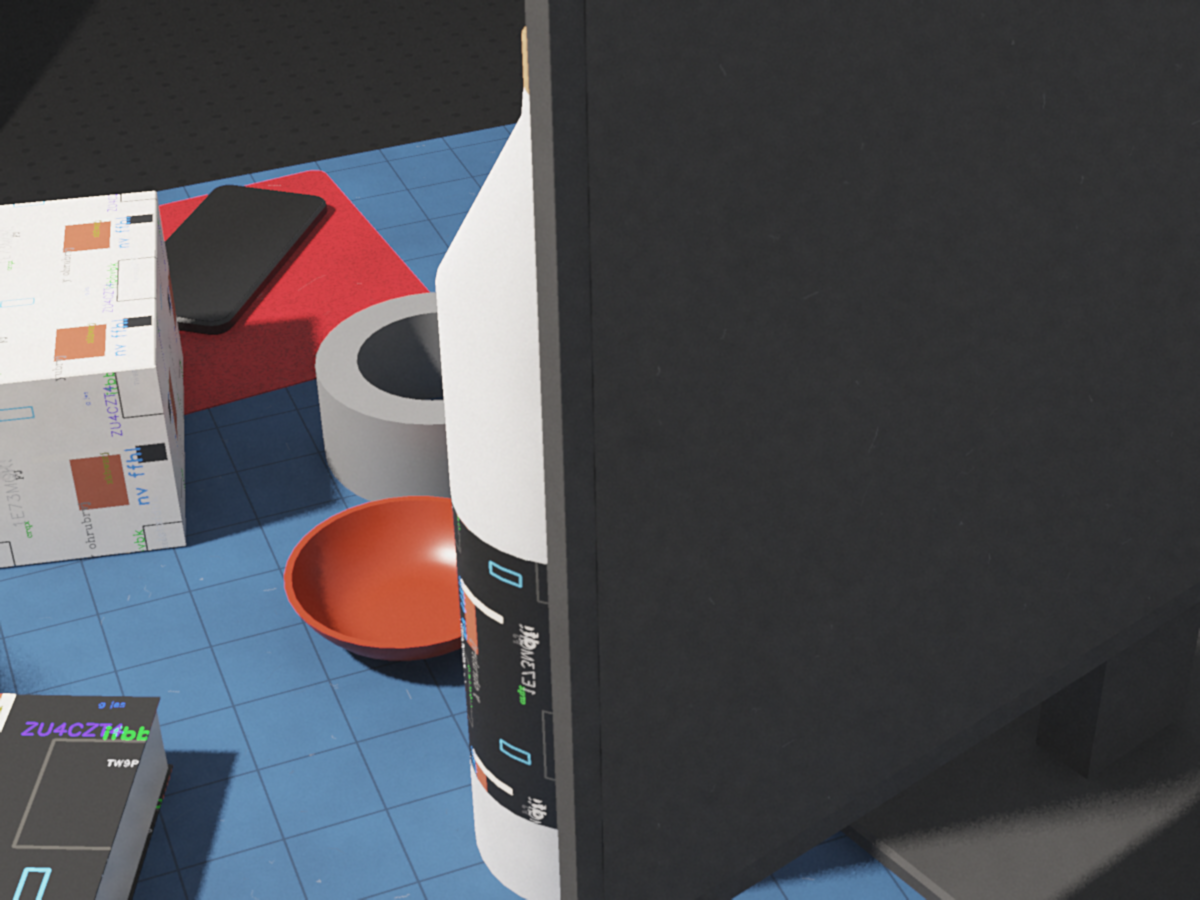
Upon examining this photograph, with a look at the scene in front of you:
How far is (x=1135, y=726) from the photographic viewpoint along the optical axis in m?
0.752

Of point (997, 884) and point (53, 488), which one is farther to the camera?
point (53, 488)

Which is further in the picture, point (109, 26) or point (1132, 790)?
point (109, 26)

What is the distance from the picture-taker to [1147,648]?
0.729 metres

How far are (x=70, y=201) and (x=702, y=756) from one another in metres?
0.520

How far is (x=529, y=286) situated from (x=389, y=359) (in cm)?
38.7

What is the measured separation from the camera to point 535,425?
1.948 feet

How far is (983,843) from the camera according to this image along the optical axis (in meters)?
0.721

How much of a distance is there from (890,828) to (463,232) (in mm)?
278

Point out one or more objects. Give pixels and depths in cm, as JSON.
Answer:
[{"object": "phone", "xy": [234, 251], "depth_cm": 108.5}]

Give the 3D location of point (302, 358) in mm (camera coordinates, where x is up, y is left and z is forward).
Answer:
(46, 149, 1011)

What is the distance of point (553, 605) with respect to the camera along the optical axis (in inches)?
19.70

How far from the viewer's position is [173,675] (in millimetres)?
817

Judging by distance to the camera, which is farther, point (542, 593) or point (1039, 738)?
point (1039, 738)

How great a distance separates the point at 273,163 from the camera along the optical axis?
9.949 ft

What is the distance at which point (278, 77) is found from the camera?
129.30 inches

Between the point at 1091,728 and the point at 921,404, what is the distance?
0.233 metres

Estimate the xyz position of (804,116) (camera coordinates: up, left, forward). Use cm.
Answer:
(7.7, -4.7, 46.8)
